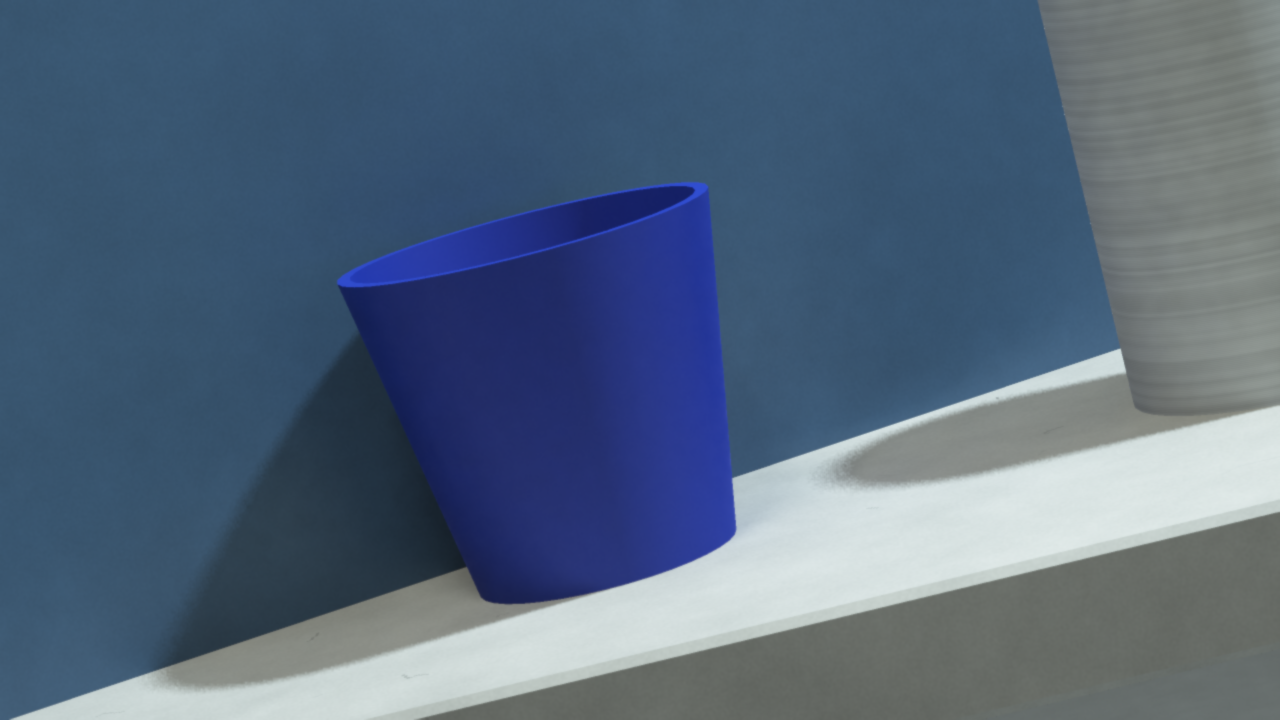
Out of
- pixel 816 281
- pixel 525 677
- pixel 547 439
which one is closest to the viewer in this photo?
pixel 525 677

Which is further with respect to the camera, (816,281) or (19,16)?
(816,281)

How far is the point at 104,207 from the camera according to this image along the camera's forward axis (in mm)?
875

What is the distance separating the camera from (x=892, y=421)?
95.3 centimetres

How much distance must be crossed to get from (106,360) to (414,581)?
0.09 meters

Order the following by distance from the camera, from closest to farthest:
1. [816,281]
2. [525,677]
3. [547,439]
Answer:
[525,677], [547,439], [816,281]

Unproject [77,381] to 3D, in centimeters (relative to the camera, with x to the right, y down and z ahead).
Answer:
(-12.8, 0.5, 87.4)

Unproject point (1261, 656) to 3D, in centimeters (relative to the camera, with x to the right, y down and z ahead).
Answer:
(64.0, 30.5, 395.0)

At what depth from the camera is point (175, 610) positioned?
88.6 cm

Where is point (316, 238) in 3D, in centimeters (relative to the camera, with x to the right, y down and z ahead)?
(-7.5, -2.8, 89.4)

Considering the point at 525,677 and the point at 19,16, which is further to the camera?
the point at 19,16

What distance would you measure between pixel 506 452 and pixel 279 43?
0.12m

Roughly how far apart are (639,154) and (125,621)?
0.547 feet

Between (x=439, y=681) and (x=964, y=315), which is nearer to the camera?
(x=439, y=681)

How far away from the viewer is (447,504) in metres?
0.86

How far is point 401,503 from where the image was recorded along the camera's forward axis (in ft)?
2.97

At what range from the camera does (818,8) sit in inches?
37.01

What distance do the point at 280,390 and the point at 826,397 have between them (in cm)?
14.0

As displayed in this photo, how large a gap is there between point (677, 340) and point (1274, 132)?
140 millimetres

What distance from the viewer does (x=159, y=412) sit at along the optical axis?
2.894ft

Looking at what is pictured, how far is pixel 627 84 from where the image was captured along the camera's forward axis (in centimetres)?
92.2

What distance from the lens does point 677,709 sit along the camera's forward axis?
77.7 centimetres

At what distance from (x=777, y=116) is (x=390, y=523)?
0.14 meters
